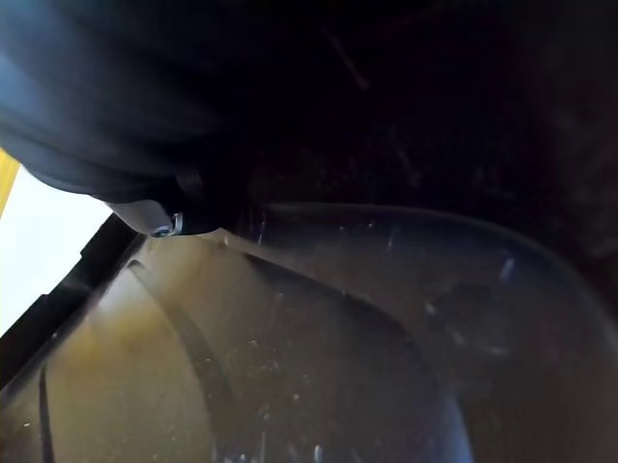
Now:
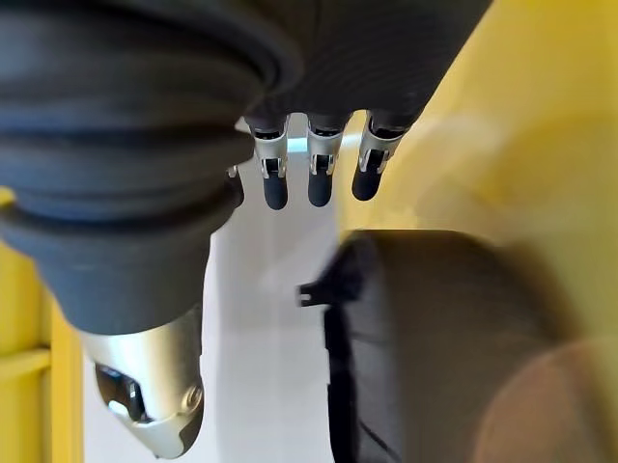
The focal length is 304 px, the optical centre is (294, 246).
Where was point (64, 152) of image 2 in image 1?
moved
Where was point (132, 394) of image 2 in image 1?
moved
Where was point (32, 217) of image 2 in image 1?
on the gripper
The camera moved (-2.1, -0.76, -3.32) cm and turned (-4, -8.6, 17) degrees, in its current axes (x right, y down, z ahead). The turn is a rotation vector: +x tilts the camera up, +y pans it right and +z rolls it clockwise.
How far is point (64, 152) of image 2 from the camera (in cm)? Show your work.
In image 1: it moved, so can't triangulate
Depth ≈ 4.5 cm
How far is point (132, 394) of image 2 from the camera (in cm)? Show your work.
In image 1: it moved, so can't triangulate
Depth ≈ 7.8 cm
